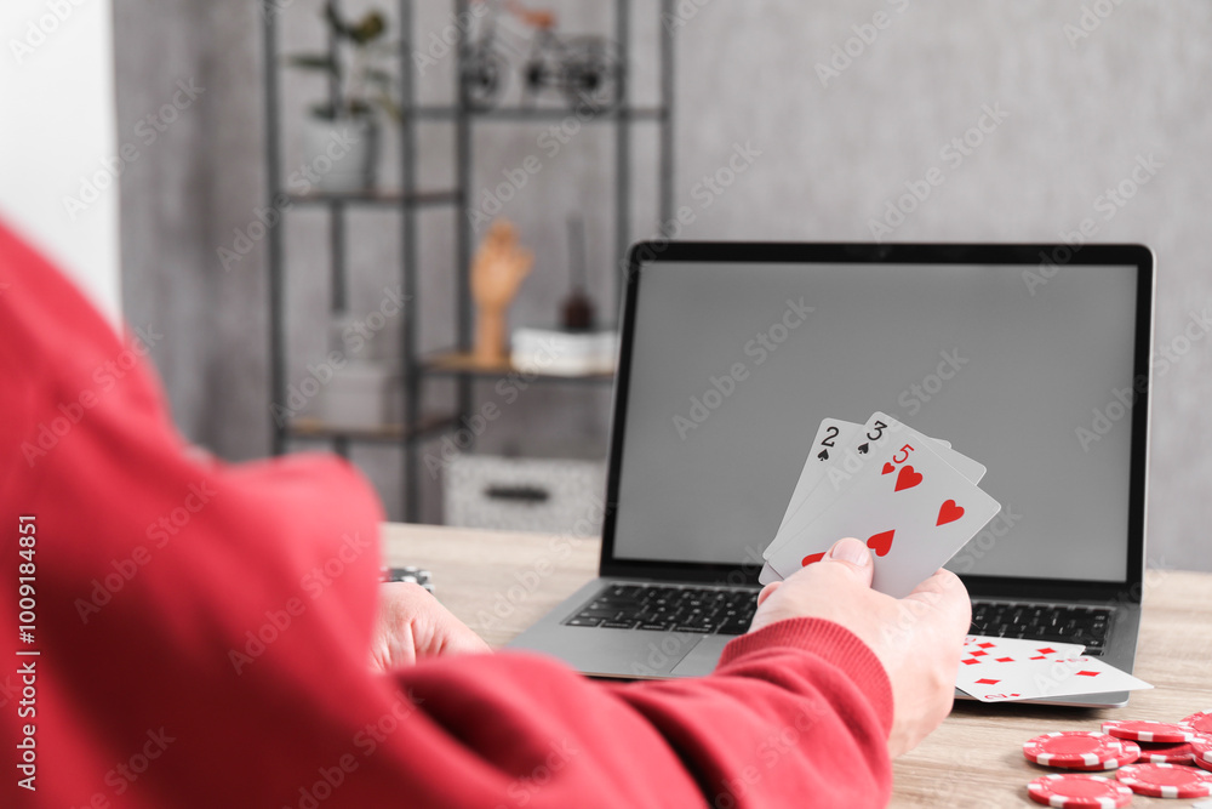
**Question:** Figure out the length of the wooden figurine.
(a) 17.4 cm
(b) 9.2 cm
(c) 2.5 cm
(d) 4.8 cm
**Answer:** a

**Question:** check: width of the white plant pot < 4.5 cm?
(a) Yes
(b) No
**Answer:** b

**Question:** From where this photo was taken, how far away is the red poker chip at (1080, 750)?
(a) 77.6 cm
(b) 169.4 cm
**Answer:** a

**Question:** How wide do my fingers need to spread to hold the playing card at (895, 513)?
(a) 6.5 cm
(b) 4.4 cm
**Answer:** a

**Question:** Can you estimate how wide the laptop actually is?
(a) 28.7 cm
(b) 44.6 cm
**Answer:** a

